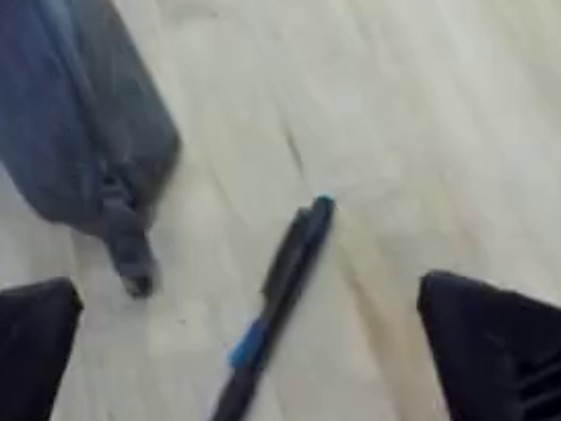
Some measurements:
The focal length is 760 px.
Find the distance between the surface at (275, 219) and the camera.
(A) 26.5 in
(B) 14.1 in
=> B
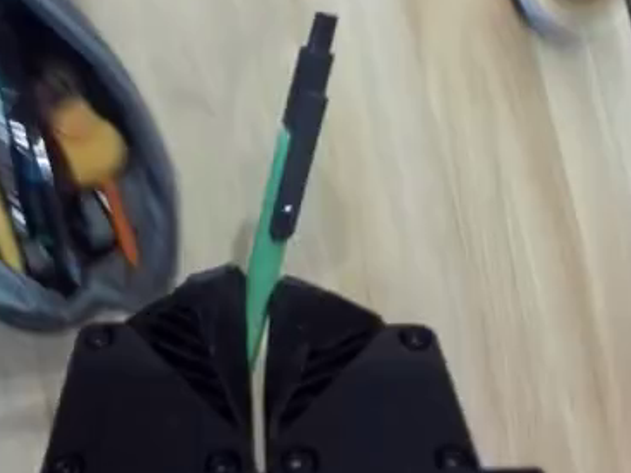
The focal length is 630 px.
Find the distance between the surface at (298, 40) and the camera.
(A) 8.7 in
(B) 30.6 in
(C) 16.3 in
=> C
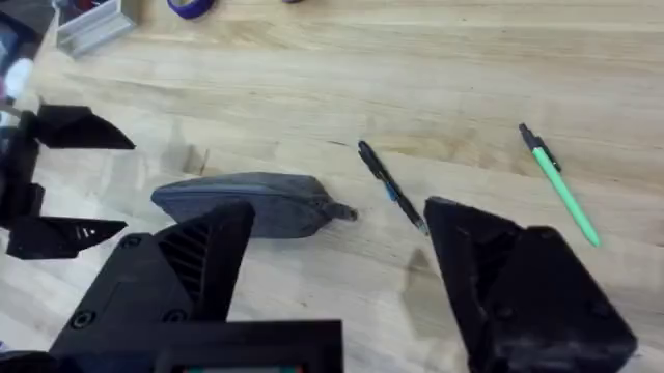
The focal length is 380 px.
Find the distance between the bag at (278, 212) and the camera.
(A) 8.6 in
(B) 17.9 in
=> B
